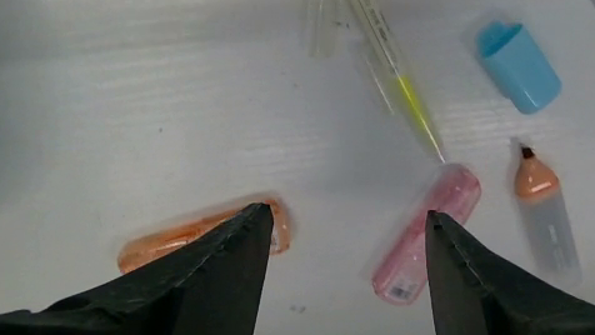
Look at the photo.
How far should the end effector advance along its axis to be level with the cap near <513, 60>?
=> That'd be 9.5 centimetres.
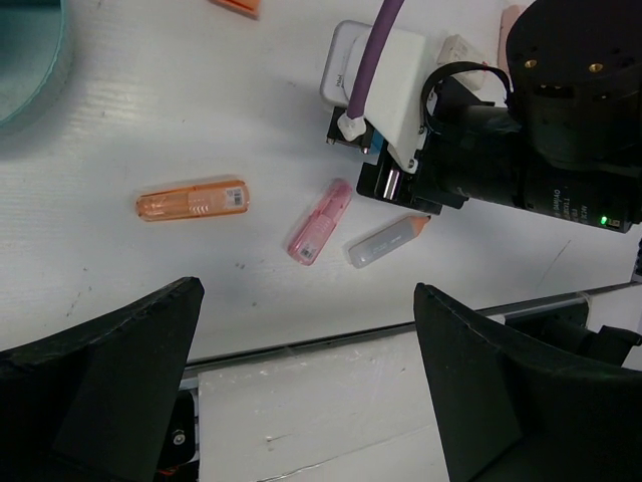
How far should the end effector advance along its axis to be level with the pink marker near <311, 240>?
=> That'd be 14.9 centimetres.
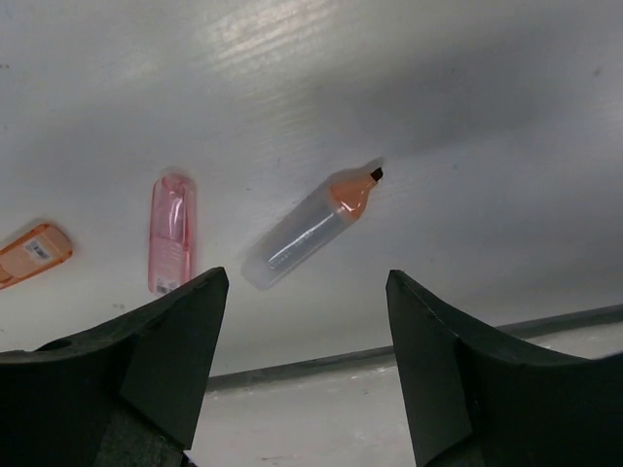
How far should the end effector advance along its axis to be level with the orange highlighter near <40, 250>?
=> That'd be 6.0 centimetres.
